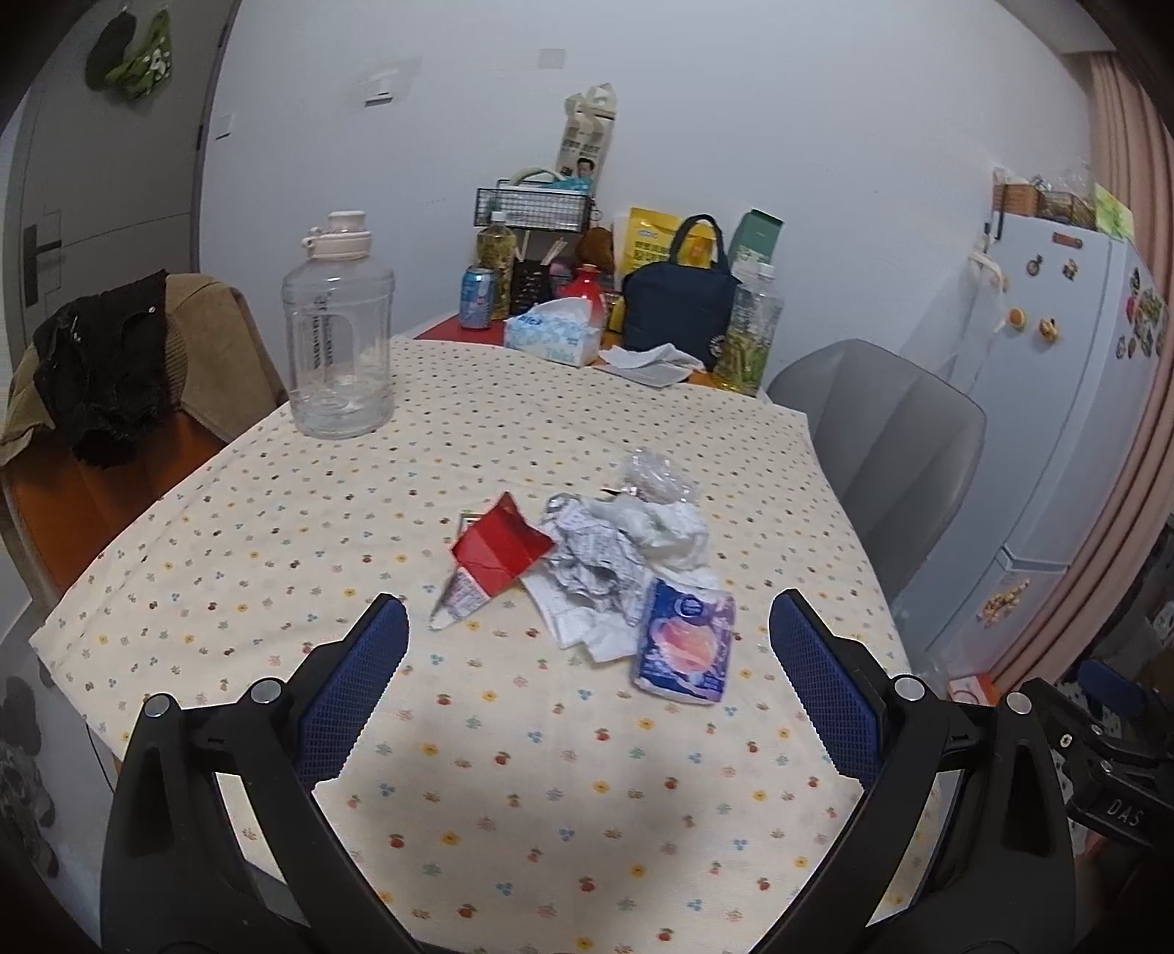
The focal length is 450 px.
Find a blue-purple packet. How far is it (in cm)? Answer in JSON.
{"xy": [687, 646], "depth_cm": 24.4}
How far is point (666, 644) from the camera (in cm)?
24.2
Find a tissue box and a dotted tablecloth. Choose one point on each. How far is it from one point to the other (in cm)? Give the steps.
Tissue box: pixel (555, 335), depth ~ 67.8 cm
Dotted tablecloth: pixel (514, 771), depth ~ 18.9 cm
Difference across the image ~ 36.1 cm
Depth difference = 67.8 - 18.9 = 48.9 cm
Total distance = sqrt(difference across the image**2 + depth difference**2) = sqrt(36.1**2 + 48.9**2) = 60.8 cm
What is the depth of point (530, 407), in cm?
54.6
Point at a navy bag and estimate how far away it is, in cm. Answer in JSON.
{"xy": [683, 305], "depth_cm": 76.6}
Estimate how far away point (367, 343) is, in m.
0.400
